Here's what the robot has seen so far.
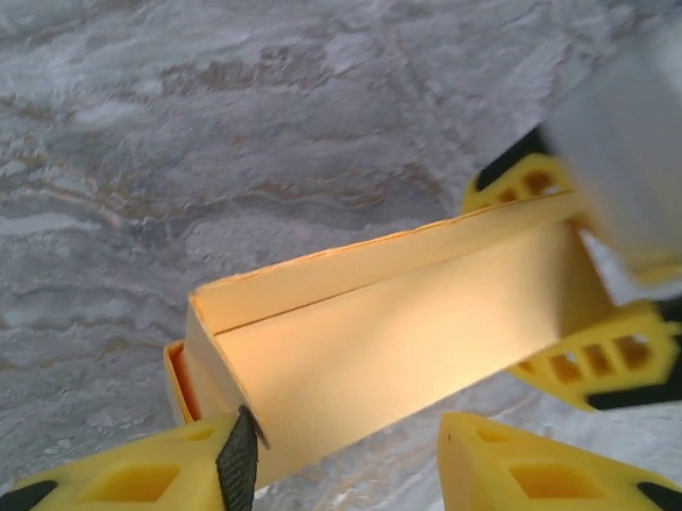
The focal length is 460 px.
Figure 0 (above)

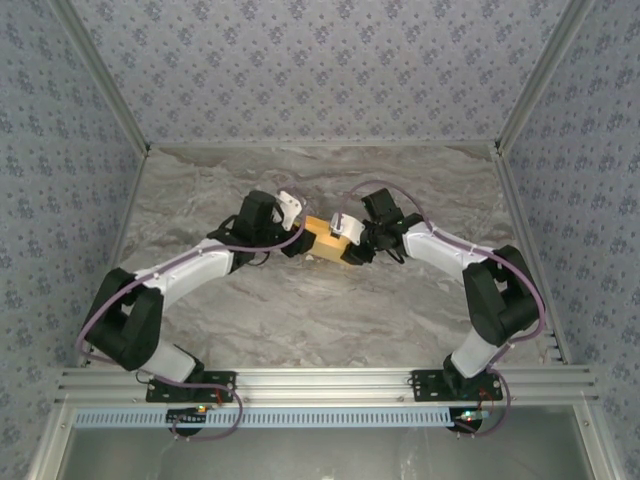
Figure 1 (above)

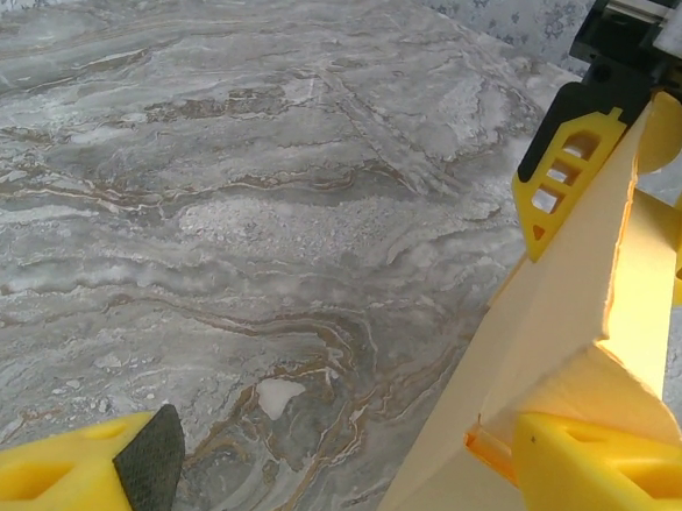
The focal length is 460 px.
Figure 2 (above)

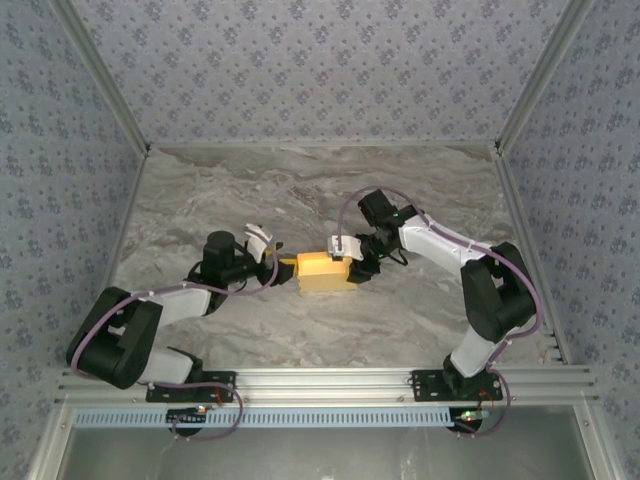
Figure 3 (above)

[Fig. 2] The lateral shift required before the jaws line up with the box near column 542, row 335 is 4.4 cm to the right.
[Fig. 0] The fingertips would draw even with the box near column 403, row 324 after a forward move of 4.1 cm.
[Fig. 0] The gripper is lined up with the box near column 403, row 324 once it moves 1.6 cm to the right and 0.1 cm up.
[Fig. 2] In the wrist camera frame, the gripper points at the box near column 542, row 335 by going up.
